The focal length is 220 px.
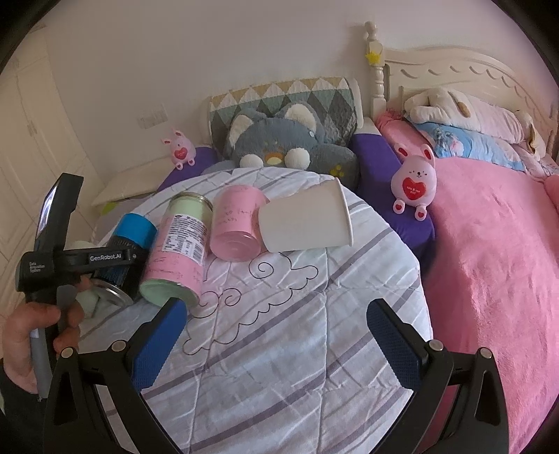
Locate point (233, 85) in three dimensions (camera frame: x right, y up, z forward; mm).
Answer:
(-224, 806, 907)

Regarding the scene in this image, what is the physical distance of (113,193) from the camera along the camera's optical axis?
117.3 centimetres

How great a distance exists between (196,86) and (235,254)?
3.819 ft

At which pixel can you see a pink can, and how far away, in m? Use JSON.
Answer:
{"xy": [238, 224], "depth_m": 0.220}

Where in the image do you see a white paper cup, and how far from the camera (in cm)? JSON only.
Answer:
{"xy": [307, 218], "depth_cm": 20.4}

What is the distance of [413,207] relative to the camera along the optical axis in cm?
43.5

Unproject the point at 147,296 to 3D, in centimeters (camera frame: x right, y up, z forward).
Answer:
(-13.7, -6.2, 19.6)

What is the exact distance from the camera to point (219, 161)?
945 millimetres

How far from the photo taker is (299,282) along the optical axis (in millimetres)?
217

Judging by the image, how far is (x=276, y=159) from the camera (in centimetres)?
78.6

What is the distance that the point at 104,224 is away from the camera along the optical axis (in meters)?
0.984

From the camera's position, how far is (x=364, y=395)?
5.03 inches

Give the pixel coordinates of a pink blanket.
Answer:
(489, 262)

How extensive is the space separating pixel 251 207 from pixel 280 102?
2.617 feet

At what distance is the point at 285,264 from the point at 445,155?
30.74 inches

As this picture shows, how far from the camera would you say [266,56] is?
2.528ft

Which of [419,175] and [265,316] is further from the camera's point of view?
[419,175]

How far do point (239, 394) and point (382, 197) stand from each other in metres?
0.519

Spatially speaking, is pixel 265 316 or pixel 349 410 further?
pixel 265 316

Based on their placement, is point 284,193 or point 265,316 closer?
point 265,316
